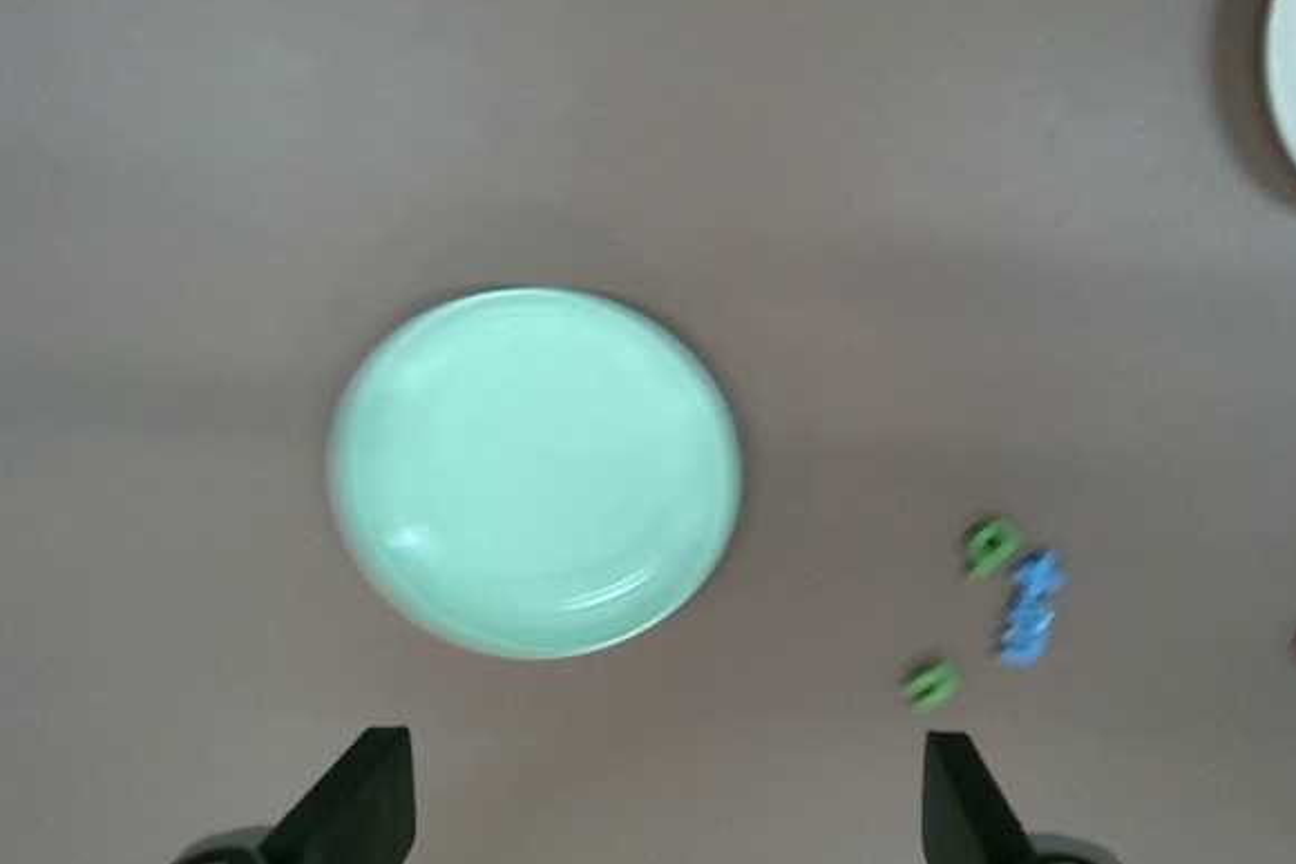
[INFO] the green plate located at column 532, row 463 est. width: 8.2 inches
